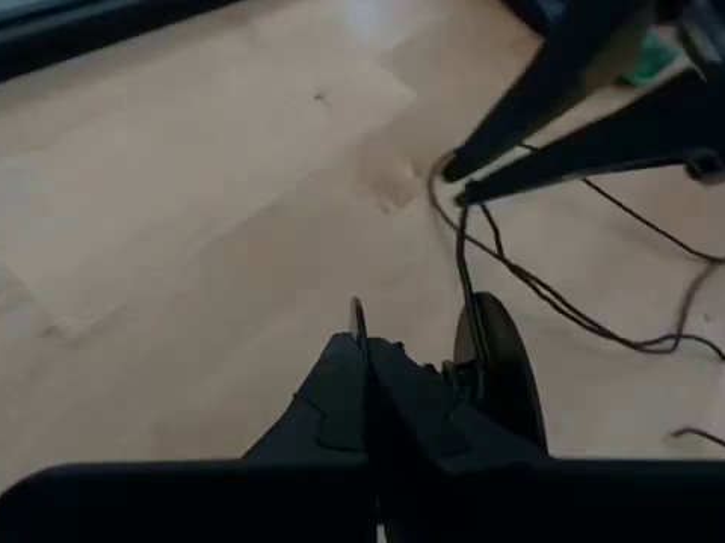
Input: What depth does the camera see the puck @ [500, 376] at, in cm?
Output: 13.6
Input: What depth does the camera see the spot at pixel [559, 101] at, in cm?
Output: 15.5
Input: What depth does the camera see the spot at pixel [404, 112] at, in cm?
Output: 29.5
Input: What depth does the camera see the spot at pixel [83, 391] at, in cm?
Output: 15.8
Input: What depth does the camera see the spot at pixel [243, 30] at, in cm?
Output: 29.0
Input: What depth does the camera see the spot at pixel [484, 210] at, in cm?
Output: 27.0
